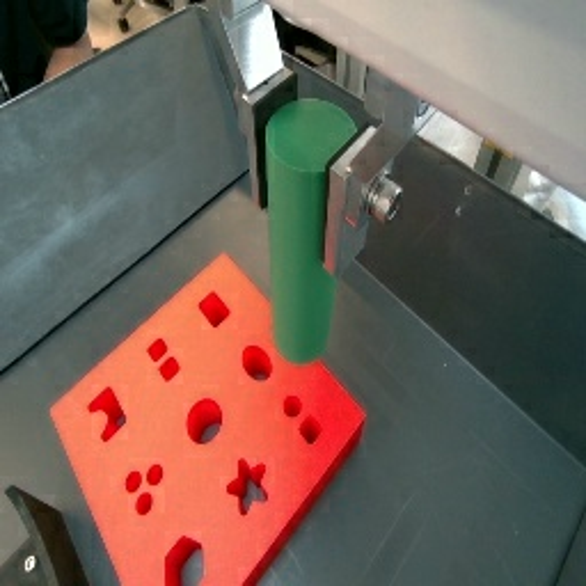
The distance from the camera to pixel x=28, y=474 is 15.0 in.
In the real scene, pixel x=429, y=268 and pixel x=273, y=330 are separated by 11.1 in, point to point.
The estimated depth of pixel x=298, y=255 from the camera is 5.4 in.
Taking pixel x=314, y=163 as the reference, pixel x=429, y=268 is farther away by 11.5 in.
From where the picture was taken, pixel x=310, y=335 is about 6.8 in away.
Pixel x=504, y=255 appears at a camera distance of 13.2 in.
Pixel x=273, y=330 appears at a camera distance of 7.3 in.
